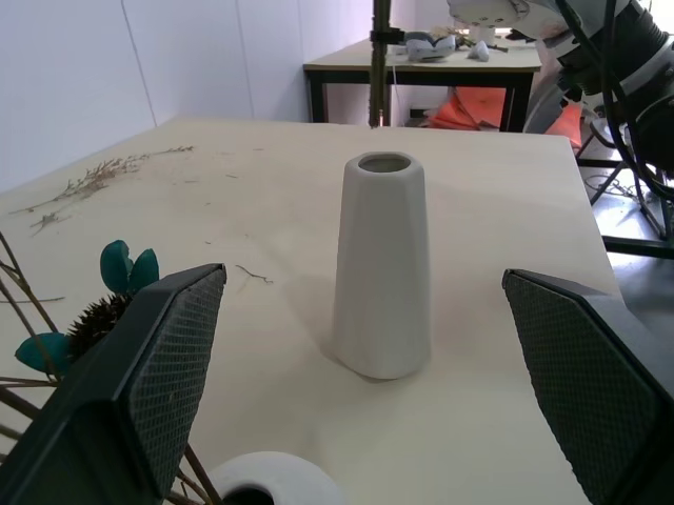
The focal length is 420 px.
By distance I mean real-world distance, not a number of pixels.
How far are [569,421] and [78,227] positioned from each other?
1.819ft

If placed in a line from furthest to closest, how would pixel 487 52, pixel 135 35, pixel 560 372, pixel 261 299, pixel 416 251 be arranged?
pixel 487 52 > pixel 135 35 > pixel 261 299 > pixel 416 251 > pixel 560 372

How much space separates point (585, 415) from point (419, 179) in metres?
0.165

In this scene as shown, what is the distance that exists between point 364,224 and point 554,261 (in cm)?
24.5

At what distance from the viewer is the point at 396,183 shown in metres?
0.216

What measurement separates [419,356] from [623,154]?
0.237 metres

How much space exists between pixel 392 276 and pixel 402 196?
0.049 metres

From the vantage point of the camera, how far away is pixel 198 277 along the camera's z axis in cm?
8.9

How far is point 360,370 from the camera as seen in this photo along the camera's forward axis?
0.892 ft

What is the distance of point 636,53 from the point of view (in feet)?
0.933

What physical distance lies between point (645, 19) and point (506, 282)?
0.284 metres

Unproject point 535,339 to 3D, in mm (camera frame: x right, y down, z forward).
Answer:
(43, 19, 90)

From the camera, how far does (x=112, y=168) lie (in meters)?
0.664

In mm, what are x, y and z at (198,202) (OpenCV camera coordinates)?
(-178, -67, 534)

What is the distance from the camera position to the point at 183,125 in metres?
0.860

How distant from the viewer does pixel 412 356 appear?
10.60 inches

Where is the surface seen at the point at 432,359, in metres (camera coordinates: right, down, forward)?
(0.067, 0.074, 0.291)

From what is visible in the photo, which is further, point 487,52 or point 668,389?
point 487,52

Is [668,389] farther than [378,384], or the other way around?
[378,384]

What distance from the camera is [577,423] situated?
7.4 centimetres

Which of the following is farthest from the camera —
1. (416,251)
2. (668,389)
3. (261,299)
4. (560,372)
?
(261,299)

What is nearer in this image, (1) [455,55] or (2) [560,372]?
(2) [560,372]

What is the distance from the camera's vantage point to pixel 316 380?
280 mm
